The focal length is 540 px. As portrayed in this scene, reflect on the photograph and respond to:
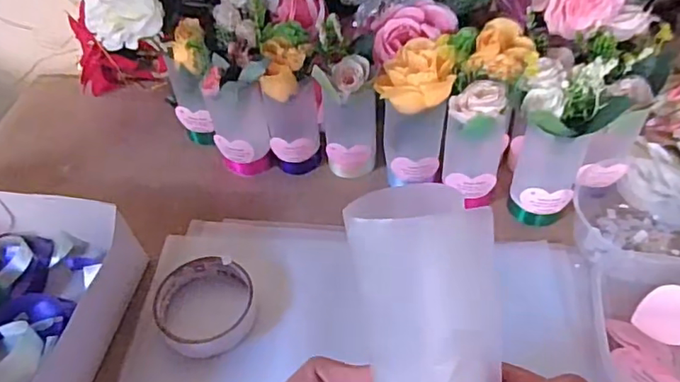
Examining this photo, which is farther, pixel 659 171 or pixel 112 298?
pixel 659 171

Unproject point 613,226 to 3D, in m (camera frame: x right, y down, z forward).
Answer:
(0.253, 0.032, 0.501)

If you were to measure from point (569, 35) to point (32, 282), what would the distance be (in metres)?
0.531

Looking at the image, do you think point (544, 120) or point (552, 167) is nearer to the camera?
point (544, 120)

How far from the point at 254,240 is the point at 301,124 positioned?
4.94 inches

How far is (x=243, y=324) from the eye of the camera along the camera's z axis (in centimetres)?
45.0

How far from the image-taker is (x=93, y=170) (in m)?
0.602

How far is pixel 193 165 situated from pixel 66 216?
5.77 inches

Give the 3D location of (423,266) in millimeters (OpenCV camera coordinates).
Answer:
(35, 32, 227)

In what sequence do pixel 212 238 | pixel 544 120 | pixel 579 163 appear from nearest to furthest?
pixel 544 120 < pixel 579 163 < pixel 212 238

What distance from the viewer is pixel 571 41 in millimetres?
483

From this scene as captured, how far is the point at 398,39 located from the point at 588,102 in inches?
6.73

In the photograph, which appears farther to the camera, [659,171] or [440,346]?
[659,171]

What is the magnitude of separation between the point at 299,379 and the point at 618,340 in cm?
26.7

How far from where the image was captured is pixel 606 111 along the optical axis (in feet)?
1.412

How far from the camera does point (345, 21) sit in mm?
524

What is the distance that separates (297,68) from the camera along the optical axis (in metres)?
0.492

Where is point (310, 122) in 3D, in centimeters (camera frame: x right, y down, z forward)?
(-3.0, -7.0, 55.0)

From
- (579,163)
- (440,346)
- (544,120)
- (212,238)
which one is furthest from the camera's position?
(212,238)

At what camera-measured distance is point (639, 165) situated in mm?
511

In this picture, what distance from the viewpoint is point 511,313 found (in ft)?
1.534

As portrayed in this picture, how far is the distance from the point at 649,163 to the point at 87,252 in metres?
0.531

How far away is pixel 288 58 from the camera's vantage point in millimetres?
486
